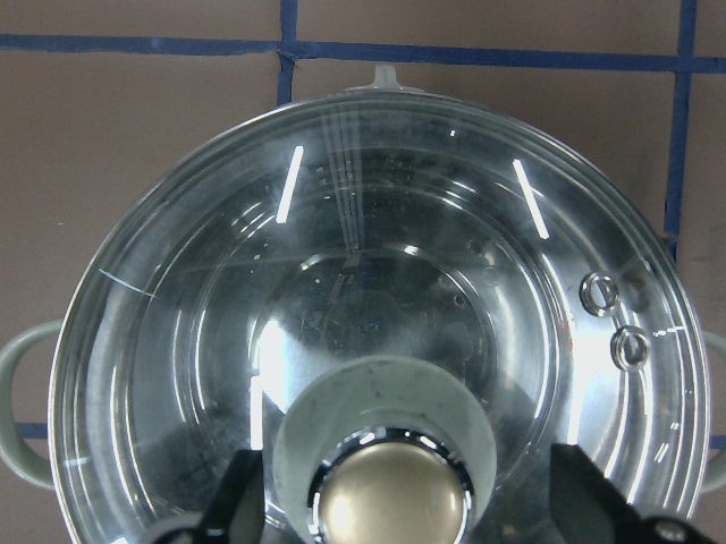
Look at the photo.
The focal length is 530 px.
Query: Find the depth of the surface at (491,136). Tell me briefly.
Result: Somewhere near 19.1 centimetres.
Query: Is the surface at (474,54) nearer to the camera than the surface at (163,283), or the other way round? Tell me briefly.
Result: The surface at (163,283) is the nearer one.
Query: Estimate how far from the lens the surface at (622,517) is. Tell me briefly.
Result: Looks like 11.1 centimetres.
Query: If I drew a straight line from the surface at (474,54) to the surface at (120,373), how long would it be? Tell me briefly.
Result: Close to 25.6 centimetres.
Query: Figure out whether the surface at (683,353) or the surface at (546,104) is nearer the camera. Tell me briefly.
Result: I'd say the surface at (683,353).
Query: Please determine how far apart the surface at (683,353) and the surface at (622,517) are. Tell me briefly.
Result: Best guess: 10.6 centimetres.
Query: How far do you reckon the surface at (491,136) is from the surface at (546,104)? Tell me briefly.
Result: About 15.0 centimetres apart.
